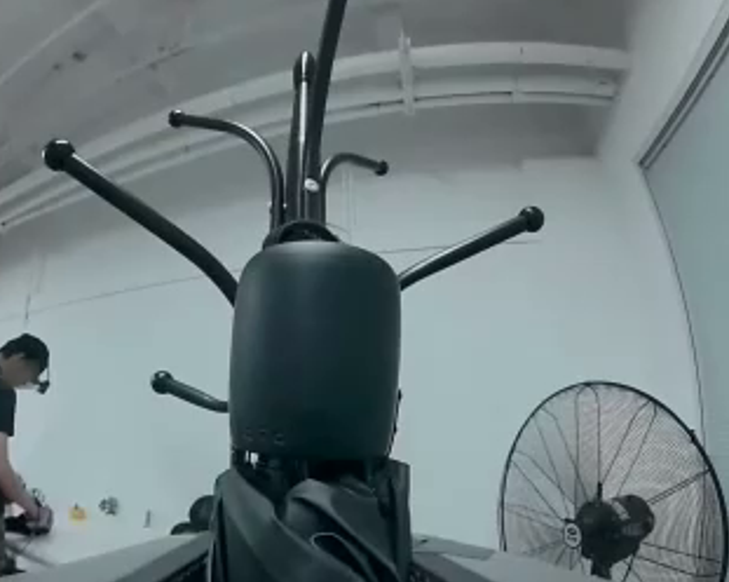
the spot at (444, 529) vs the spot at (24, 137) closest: the spot at (444, 529)
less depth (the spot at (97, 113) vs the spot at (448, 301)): the spot at (448, 301)
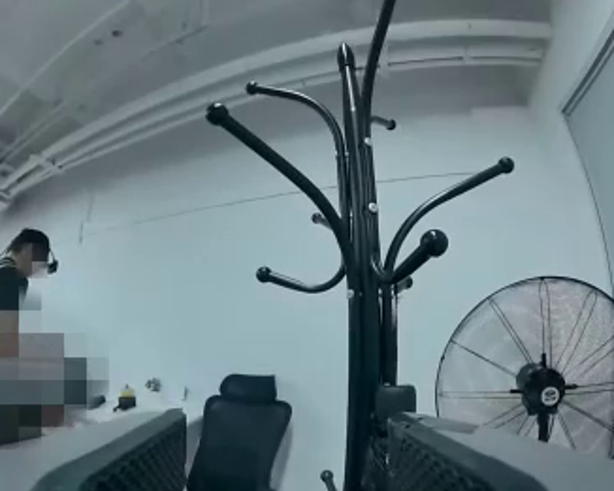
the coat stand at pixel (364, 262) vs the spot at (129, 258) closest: the coat stand at pixel (364, 262)
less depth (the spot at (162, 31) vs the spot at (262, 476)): the spot at (262, 476)
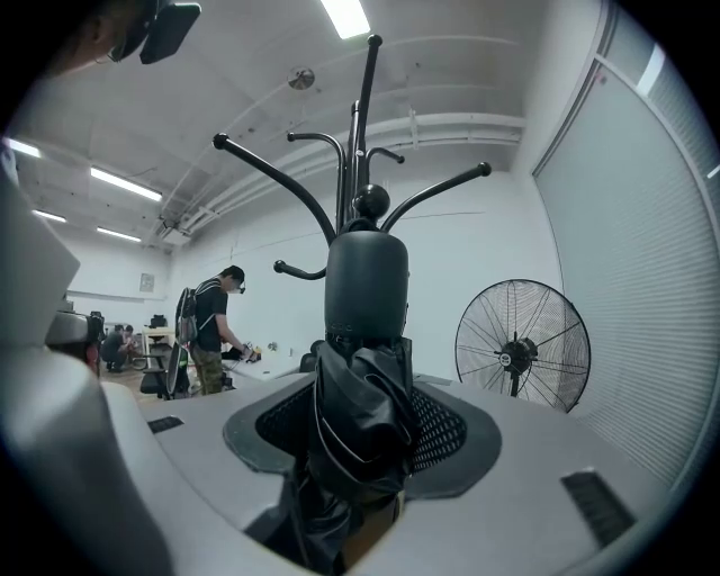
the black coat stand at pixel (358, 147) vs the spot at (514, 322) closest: the black coat stand at pixel (358, 147)
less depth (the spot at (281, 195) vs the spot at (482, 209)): the spot at (482, 209)
